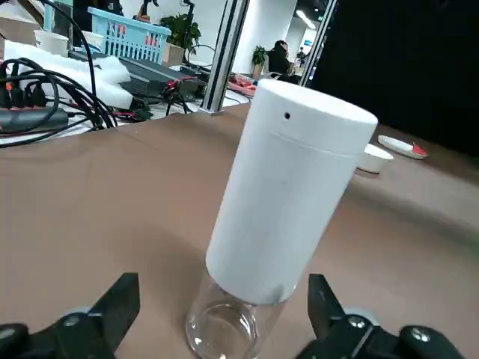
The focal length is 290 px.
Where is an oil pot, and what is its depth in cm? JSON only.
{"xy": [288, 187], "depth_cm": 13.1}
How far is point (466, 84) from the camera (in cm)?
144.9
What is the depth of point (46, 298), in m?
0.201
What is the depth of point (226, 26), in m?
0.679
